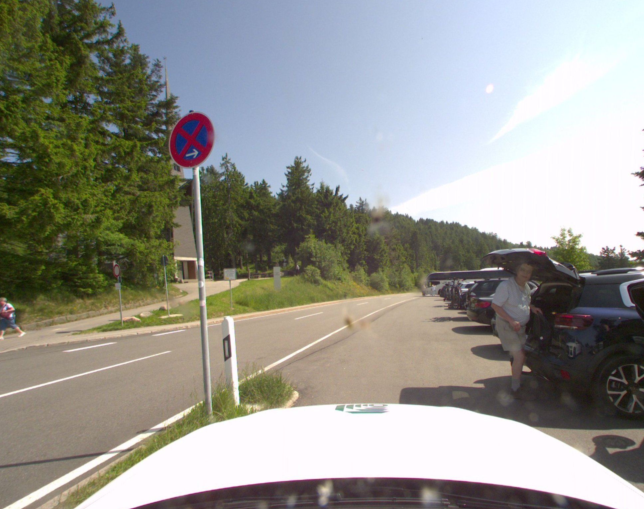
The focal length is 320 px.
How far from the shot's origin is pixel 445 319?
479 inches

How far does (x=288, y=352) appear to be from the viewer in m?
7.42

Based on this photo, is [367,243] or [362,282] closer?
[362,282]

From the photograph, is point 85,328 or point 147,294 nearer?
point 85,328

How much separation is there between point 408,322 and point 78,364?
31.3ft

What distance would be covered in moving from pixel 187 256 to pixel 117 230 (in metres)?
23.8

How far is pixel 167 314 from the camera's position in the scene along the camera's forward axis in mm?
18456

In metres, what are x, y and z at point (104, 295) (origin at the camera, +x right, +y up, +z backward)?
(-13.10, -2.58, -21.17)

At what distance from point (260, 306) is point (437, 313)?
14.5 meters

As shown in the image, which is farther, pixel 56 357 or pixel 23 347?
pixel 23 347

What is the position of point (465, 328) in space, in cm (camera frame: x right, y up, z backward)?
(458, -232, -962)

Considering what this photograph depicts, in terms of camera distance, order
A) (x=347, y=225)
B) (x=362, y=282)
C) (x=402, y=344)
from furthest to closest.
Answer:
(x=362, y=282)
(x=347, y=225)
(x=402, y=344)

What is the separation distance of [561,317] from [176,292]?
30190 mm

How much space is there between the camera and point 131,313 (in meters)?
19.6

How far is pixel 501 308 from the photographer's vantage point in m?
3.97

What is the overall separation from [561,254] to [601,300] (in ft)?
52.7

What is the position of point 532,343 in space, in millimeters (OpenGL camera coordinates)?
(2767, -1138, -3864)

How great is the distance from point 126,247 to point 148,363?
16240 millimetres

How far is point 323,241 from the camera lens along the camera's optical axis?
157 feet

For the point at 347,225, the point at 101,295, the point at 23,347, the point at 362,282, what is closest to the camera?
the point at 23,347

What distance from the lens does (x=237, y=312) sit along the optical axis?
2221 centimetres

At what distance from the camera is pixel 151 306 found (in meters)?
23.3

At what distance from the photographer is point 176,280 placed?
4077 centimetres
